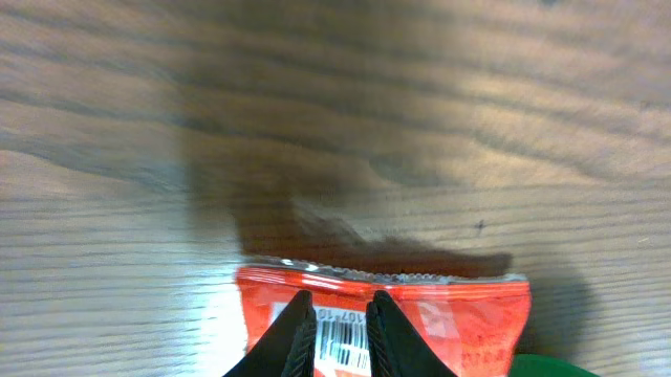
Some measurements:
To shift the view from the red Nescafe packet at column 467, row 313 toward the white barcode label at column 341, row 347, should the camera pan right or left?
left
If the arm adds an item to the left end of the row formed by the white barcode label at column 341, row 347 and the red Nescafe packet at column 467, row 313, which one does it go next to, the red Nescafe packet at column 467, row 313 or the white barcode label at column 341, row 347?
the white barcode label
